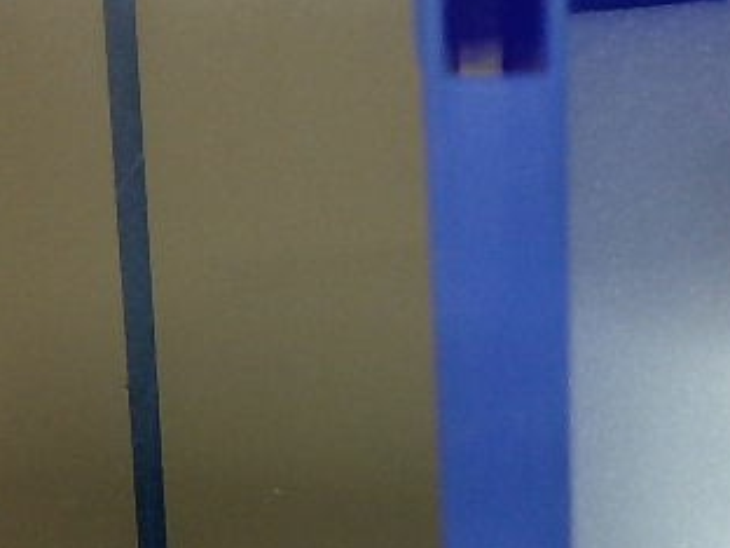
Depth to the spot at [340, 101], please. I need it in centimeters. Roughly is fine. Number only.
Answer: 34
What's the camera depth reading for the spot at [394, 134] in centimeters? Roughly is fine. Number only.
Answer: 34
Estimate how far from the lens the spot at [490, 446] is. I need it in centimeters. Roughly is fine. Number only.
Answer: 10
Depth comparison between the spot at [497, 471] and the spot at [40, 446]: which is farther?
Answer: spot at [40, 446]
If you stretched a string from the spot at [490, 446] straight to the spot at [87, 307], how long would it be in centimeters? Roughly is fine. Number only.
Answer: 29
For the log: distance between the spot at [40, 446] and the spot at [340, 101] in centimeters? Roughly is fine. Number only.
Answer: 16
